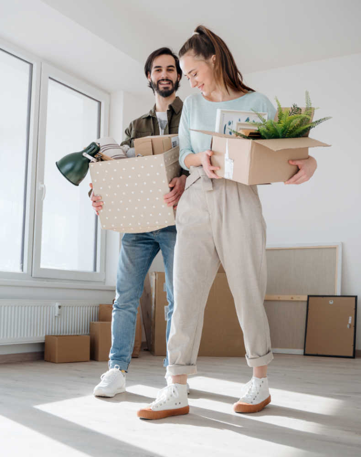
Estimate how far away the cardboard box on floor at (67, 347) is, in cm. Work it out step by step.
Opposite edges: (44, 349), (90, 349)
Real size ≈ 29.8 cm
Size in pixels = 90 - 44 = 46 px
Focal length ≈ 460 px
Depth = focal length · real size / size in pixels = 460 · 29.8 / 46 = 298.0 cm
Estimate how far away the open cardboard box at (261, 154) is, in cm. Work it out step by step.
Opposite edges: (199, 134), (327, 144)
Real size ≈ 36.4 cm
Size in pixels = √((327 - 199)² + (144 - 134)²) = 128 px
Depth = focal length · real size / size in pixels = 460 · 36.4 / 128 = 130.8 cm
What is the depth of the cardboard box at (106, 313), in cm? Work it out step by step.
Opposite edges: (105, 304), (105, 322)
Real size ≈ 13.4 cm
Size in pixels = 322 - 304 = 18 px
Depth = focal length · real size / size in pixels = 460 · 13.4 / 18 = 342.4 cm
